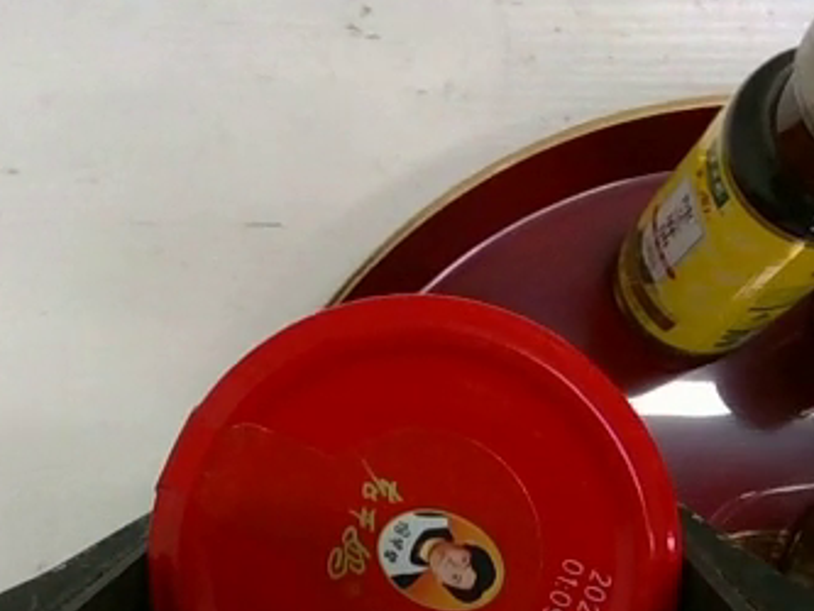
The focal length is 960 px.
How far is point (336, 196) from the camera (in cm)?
27.6
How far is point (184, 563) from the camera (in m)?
0.12
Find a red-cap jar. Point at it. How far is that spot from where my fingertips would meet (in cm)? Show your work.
Where the fingertips would meet: at (423, 523), depth ~ 14.9 cm
Red-cap jar: at (419, 548), depth ~ 11.6 cm
Forward = object depth - fingertip depth = 11.6 - 14.9 = -3.3 cm
Right of the fingertips ~ 0.1 cm
Down from the fingertips ~ -0.1 cm
Straight-line distance = sqrt(forward**2 + right**2 + down**2) = sqrt((-3.3)**2 + 0.1**2 + (-0.1)**2) = 3.3 cm
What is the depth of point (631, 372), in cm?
26.9
